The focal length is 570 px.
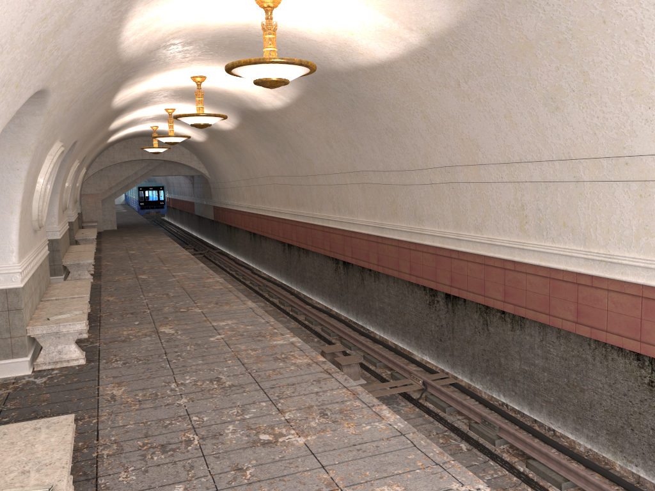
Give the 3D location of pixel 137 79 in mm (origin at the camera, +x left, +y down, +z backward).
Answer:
(3065, -2682, -9167)

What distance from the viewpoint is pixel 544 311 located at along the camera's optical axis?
21.7 feet

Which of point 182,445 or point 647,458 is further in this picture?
point 647,458

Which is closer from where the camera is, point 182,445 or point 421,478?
point 421,478

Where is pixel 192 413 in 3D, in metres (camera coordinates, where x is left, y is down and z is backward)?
(1.21, 1.50, -5.06)

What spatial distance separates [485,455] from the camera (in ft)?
21.1

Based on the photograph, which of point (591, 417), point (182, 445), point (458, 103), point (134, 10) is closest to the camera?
point (182, 445)

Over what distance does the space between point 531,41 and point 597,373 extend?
350cm

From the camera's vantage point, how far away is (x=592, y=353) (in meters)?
6.12

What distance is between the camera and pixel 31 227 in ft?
23.5

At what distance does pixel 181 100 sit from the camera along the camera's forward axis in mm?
13561

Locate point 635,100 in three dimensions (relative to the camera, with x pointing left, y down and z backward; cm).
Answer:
(-263, -124, -485)

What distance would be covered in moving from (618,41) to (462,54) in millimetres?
1811

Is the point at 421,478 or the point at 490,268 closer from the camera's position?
the point at 421,478

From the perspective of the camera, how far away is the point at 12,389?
5.78 meters

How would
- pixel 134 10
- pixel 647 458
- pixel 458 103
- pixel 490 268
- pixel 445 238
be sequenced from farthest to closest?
1. pixel 445 238
2. pixel 490 268
3. pixel 458 103
4. pixel 647 458
5. pixel 134 10

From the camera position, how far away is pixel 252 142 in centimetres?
1573

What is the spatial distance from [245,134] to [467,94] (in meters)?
9.76

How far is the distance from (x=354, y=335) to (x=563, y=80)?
6.16 metres

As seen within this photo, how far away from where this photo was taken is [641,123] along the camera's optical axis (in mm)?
4929

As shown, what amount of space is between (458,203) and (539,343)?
7.28 feet

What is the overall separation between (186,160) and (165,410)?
68.0 feet

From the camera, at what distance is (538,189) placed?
643 centimetres
